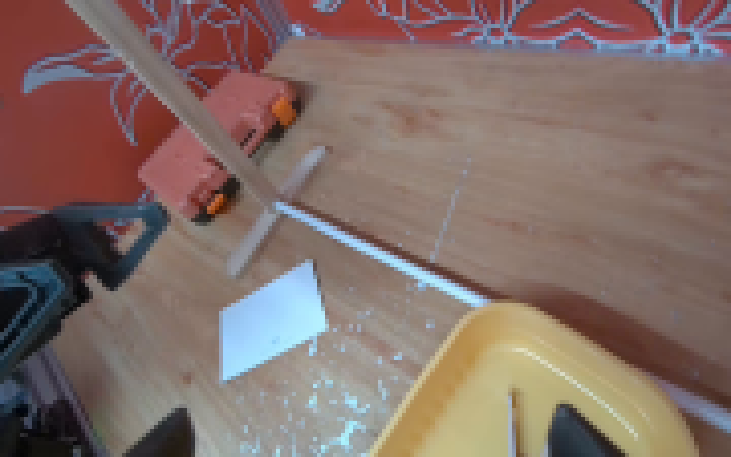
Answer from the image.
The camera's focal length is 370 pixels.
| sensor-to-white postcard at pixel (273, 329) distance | 459 mm. |
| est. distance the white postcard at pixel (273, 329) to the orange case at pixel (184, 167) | 321 mm. |
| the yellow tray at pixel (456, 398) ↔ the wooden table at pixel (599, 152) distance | 295 mm. |
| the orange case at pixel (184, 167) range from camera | 614 mm. |
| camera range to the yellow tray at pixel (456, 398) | 336 mm. |
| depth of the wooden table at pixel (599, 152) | 406 mm. |
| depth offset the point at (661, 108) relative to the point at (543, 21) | -115 mm. |
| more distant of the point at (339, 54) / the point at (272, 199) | The point at (339, 54). |
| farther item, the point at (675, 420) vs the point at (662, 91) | The point at (662, 91). |
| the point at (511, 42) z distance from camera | 569 mm. |
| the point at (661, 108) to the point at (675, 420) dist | 327 mm. |
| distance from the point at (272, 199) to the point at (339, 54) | 347 mm. |
